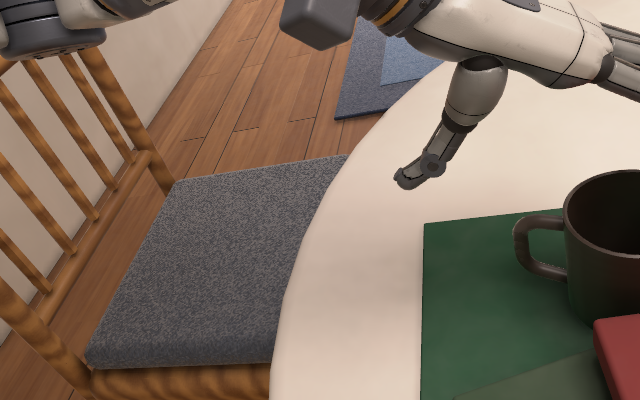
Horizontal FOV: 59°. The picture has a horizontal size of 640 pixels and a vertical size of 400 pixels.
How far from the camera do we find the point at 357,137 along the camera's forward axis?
84.02 inches

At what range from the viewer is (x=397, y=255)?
20.91 inches

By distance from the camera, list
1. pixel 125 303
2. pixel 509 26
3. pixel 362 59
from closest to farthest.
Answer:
pixel 509 26
pixel 125 303
pixel 362 59

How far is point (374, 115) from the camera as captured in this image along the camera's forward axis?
221.7 centimetres

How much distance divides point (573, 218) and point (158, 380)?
2.176ft

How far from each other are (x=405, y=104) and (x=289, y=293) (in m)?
0.319

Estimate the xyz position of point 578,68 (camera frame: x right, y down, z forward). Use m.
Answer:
(0.132, -0.067, 0.286)

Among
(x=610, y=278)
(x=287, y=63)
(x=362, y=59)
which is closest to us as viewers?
(x=610, y=278)

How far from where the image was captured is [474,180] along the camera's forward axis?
0.579m

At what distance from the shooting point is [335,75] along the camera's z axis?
258.0 centimetres

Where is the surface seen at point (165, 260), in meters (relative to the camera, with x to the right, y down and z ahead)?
(-0.265, 0.104, 0.966)

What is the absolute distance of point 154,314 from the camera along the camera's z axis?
2.858 feet

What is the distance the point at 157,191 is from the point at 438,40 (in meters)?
2.104

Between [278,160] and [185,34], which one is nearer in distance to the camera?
[278,160]

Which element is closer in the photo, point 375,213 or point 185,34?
point 375,213

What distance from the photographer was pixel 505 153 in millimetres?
597

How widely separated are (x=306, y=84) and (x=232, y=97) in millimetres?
387

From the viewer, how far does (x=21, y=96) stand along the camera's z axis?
2.038m

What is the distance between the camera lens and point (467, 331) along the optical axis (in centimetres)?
44.0

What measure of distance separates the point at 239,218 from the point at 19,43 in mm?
607

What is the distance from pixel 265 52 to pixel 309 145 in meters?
1.053

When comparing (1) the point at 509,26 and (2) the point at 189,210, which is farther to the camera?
(2) the point at 189,210

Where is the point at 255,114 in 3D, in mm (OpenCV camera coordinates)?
(-289, -384, 2523)
